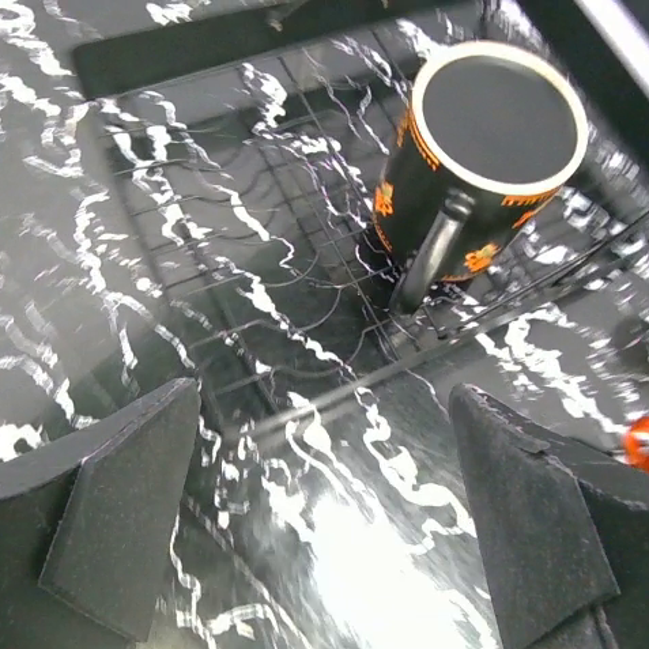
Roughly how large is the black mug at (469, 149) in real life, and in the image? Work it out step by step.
Physical span ≈ 14.7 cm
Endpoints: (382, 242), (549, 65)
Apparent span = √((549 - 382)² + (242 - 65)²) = 243 px
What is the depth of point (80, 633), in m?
0.083
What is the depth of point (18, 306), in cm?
36.5
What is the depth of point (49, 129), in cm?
41.5
